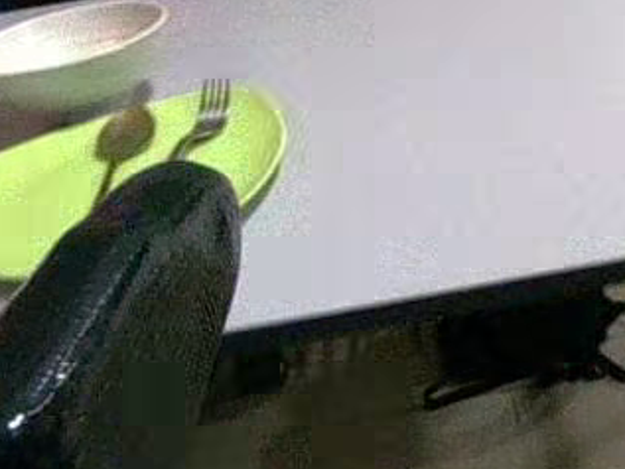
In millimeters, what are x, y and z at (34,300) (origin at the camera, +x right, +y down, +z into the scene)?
(-23, 5, 73)

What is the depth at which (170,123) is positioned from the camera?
0.553m

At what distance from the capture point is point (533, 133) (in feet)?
1.479

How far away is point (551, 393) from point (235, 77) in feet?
2.447

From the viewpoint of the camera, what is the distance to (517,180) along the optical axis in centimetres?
41.2

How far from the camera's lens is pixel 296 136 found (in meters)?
0.505

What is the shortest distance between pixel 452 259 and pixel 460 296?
2.4 cm

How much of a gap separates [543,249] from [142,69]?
14.04 inches

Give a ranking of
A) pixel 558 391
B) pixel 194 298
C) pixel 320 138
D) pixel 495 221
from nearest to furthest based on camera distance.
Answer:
pixel 194 298 < pixel 495 221 < pixel 320 138 < pixel 558 391

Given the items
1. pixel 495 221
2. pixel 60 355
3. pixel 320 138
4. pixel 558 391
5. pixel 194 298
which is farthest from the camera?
pixel 558 391

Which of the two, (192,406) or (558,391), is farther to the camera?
(558,391)

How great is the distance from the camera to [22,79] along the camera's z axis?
1.816 feet

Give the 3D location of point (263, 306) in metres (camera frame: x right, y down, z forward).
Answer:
(-0.020, 0.031, 0.366)

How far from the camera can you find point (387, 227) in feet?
1.314

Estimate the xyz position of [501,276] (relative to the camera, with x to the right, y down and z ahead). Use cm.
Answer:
(8.3, 1.9, 34.8)

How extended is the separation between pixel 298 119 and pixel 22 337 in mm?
467

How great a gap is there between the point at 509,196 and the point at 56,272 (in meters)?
0.348

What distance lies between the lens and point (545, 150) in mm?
431

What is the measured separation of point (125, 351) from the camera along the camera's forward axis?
73 mm

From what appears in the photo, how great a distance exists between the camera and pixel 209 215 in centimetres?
9.5

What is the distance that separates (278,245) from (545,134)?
166 millimetres

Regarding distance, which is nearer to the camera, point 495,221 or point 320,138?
point 495,221

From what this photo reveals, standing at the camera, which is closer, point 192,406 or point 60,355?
point 60,355
